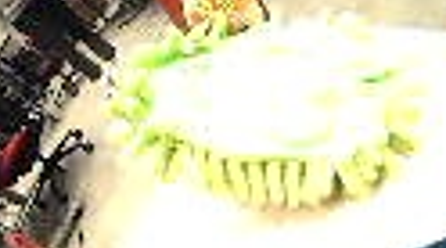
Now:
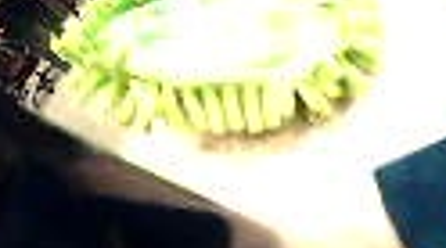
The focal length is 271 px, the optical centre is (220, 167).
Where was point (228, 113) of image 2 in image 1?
[270, 186]
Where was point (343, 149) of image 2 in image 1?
[374, 224]
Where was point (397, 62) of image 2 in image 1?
[433, 146]
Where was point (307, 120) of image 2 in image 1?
[344, 197]
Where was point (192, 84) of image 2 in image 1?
[238, 157]
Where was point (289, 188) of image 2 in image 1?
out of view
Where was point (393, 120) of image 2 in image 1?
[423, 206]
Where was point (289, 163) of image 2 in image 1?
[324, 235]
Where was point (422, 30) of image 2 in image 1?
out of view
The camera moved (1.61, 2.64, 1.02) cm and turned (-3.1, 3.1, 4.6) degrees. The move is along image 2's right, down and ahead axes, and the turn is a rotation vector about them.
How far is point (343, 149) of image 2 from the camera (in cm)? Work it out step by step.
Match in image 1: (374, 224)
Lens distortion: too large to triangulate
Depth ≈ 11.7 cm
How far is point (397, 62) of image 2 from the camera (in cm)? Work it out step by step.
Match in image 1: (433, 146)
Lens distortion: too large to triangulate
Depth ≈ 11.6 cm
